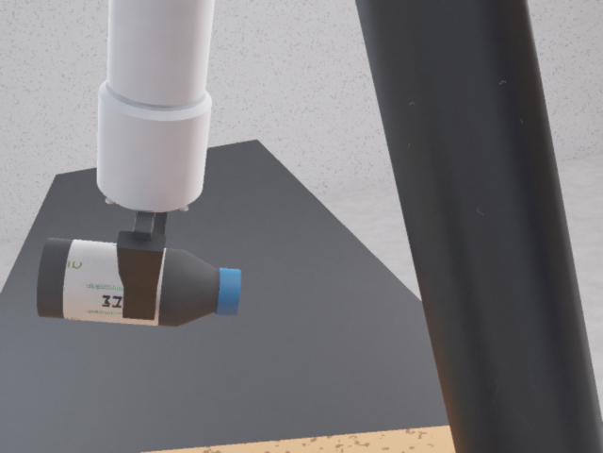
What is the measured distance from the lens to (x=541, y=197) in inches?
8.02

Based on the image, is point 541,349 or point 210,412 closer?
point 541,349

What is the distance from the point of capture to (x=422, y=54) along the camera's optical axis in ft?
0.64

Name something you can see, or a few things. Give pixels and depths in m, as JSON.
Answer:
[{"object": "bottle", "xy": [100, 291], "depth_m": 0.421}]

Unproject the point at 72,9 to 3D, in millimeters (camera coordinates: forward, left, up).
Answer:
(3319, 1073, 1011)

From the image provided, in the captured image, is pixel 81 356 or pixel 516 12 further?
pixel 81 356

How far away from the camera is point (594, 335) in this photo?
199.2 centimetres

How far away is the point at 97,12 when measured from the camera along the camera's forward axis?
131.11 inches

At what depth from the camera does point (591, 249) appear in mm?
2565

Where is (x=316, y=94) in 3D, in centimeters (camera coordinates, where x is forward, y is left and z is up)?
(351.5, -7.2, 65.1)

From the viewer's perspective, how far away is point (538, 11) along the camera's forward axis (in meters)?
3.46

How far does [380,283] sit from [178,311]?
1.483 ft

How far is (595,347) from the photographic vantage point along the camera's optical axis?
75.94 inches

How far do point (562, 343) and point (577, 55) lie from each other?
12.087 feet

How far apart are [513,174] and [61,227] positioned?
1176 mm

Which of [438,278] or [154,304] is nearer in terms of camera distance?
[438,278]

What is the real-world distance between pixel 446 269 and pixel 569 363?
0.154 ft

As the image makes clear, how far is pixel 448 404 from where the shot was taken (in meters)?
0.23
